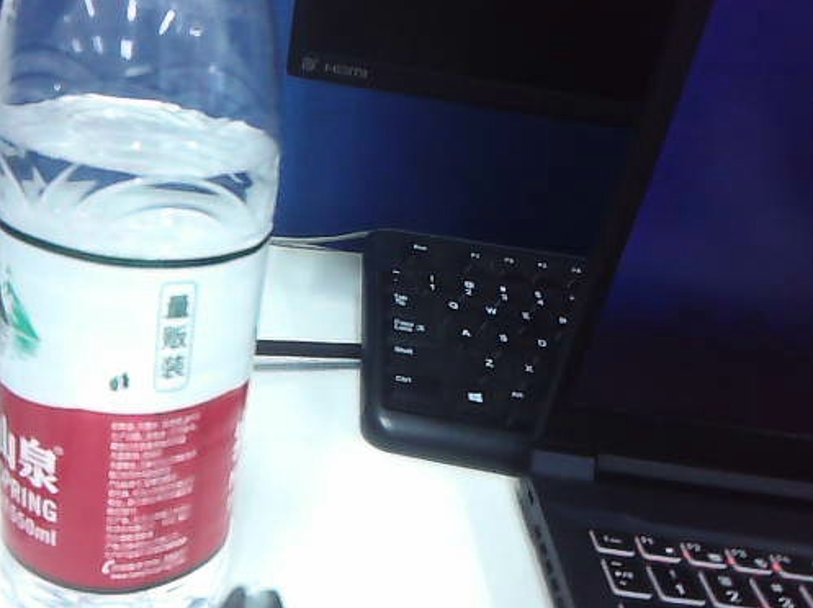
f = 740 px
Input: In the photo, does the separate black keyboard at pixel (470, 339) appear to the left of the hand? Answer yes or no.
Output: No.
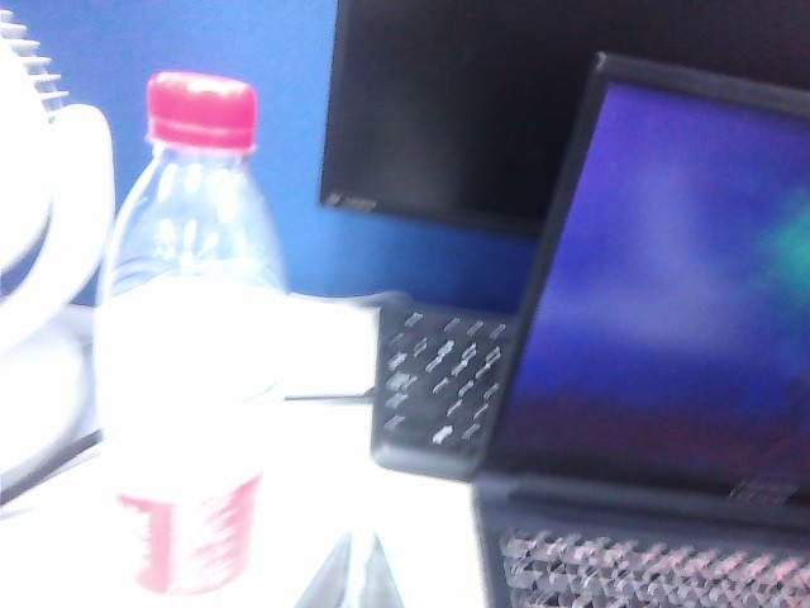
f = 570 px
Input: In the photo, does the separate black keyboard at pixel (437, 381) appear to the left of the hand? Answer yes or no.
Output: No.
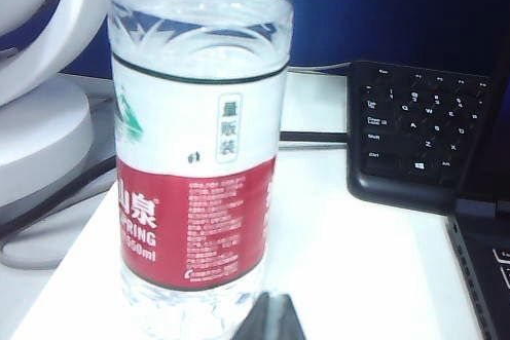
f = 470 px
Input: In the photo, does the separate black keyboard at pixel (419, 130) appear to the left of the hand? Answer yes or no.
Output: No.
